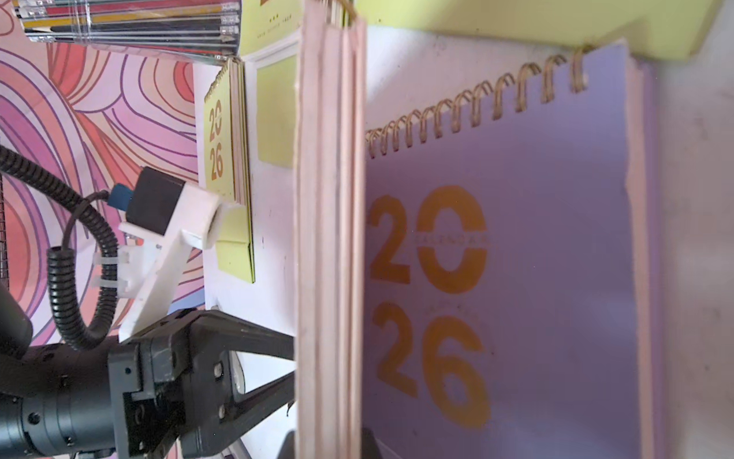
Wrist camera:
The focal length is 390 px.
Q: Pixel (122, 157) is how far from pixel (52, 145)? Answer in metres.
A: Roughly 0.099 metres
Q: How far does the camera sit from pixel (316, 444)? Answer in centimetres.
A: Roughly 6.6 centimetres
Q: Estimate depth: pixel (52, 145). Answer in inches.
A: Roughly 22.7 inches
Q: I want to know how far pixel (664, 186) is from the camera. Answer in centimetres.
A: Roughly 9.9 centimetres
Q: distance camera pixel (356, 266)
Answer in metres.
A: Roughly 0.068 metres
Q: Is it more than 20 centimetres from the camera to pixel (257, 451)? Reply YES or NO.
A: YES
